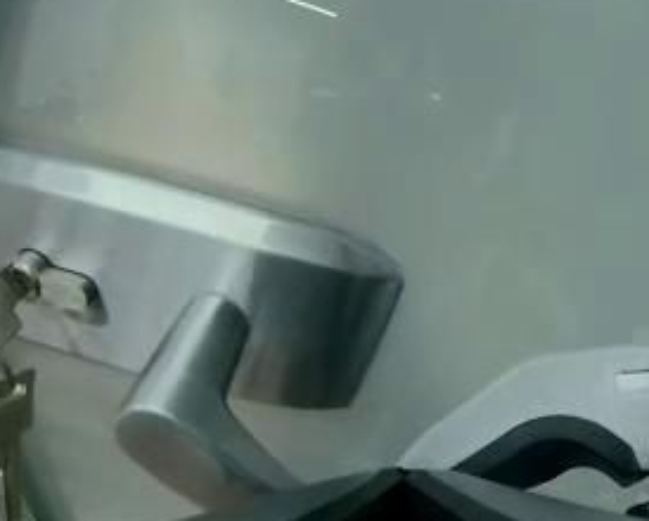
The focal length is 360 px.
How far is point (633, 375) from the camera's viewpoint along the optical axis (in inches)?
3.07

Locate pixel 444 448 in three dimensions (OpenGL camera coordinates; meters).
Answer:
(0.036, -0.060, -0.099)

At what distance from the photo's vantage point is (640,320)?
13.0 cm

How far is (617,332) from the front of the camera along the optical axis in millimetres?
134

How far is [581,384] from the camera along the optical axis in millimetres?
86

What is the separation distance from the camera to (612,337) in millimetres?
135

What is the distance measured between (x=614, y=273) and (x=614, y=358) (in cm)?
6.3

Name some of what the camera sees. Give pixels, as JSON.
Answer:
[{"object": "handle", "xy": [195, 389]}]

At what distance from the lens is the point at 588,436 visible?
0.08 meters

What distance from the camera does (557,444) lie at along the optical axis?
8.7cm

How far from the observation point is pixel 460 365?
0.15m

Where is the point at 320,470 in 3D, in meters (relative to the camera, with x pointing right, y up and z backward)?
(-0.005, -0.107, -0.168)
